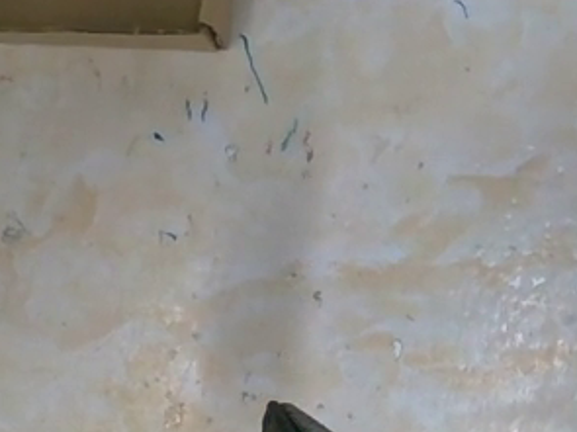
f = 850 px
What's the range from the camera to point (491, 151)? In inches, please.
About 11.3 inches.

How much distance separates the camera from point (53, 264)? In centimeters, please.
29.4 centimeters from the camera.

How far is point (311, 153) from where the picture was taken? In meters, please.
It's about 0.290 meters away.

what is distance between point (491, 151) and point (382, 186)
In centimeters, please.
Straight line: 3.4 centimeters.

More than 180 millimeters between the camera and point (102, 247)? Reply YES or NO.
YES

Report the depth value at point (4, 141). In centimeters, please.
Maybe 29.7 centimeters.

